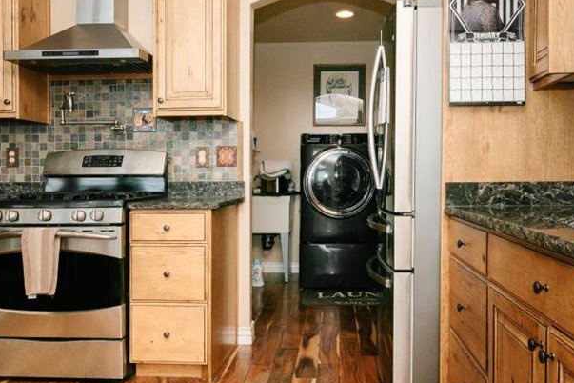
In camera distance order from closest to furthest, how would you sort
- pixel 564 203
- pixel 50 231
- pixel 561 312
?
pixel 561 312, pixel 564 203, pixel 50 231

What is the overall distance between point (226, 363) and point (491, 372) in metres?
1.72

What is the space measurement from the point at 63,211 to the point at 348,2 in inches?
116

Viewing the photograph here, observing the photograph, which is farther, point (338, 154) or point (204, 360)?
point (338, 154)

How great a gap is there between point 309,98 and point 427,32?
3.85 meters

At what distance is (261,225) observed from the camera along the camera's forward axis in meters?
5.52

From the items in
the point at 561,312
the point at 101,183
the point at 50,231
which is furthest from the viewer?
the point at 101,183

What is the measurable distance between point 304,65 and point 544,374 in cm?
523

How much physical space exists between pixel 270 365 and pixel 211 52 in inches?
66.9

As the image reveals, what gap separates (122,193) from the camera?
3262 mm

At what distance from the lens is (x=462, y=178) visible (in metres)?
2.25

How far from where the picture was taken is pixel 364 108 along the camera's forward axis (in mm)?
5901

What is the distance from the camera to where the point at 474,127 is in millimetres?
2261

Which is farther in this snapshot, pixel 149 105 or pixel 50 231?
pixel 149 105

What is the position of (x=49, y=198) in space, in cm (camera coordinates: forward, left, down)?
(295, 123, 4)

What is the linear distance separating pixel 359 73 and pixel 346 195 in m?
1.67

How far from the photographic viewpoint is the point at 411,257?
226cm

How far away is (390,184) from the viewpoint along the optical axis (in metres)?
2.36

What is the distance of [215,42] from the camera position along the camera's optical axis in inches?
118

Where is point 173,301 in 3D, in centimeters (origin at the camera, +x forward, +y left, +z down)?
(273, 55, 54)

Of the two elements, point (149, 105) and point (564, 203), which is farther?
point (149, 105)

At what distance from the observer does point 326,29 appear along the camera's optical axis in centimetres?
552

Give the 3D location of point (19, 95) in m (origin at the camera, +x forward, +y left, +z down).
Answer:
(3.14, 1.47, -0.53)
